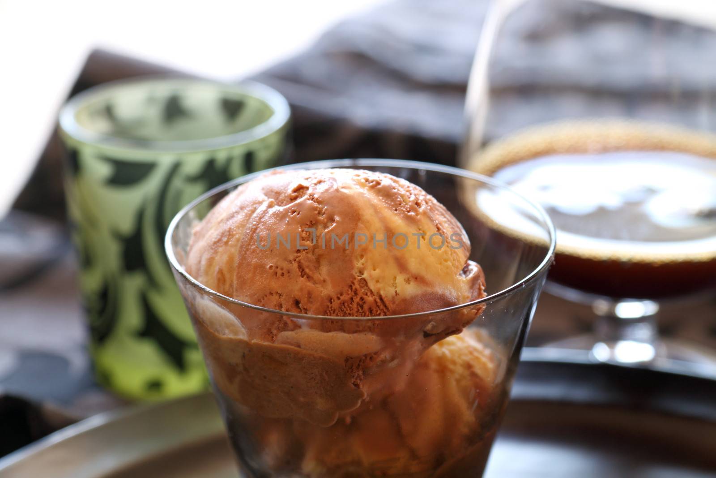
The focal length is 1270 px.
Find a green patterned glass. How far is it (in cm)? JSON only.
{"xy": [141, 202], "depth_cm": 35.1}
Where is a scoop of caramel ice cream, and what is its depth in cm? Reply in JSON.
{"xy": [326, 279], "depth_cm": 26.0}
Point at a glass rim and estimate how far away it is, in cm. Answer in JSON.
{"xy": [359, 164], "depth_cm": 29.8}
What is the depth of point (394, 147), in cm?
47.9
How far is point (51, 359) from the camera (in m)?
0.392
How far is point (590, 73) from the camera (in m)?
0.432
